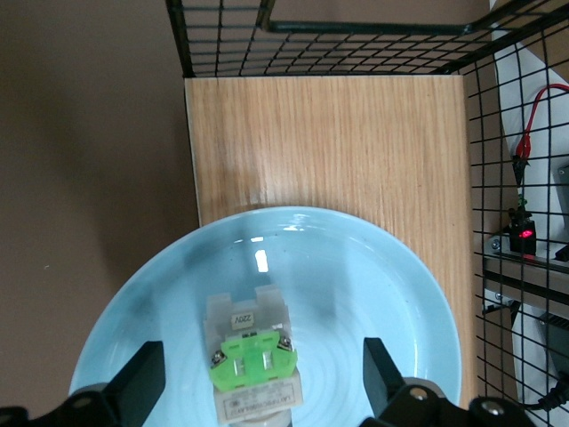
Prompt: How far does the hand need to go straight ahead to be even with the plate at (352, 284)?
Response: 0.5 inches ahead.

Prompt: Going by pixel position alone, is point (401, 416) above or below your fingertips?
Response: In the photo, point (401, 416) is below the fingertips.

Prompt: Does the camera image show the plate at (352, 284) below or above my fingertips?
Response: The plate at (352, 284) appears above the fingertips in the camera image.

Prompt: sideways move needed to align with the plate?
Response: 1.7 inches to the right.

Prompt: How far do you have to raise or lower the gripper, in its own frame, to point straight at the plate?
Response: Go 1.1 inches up.

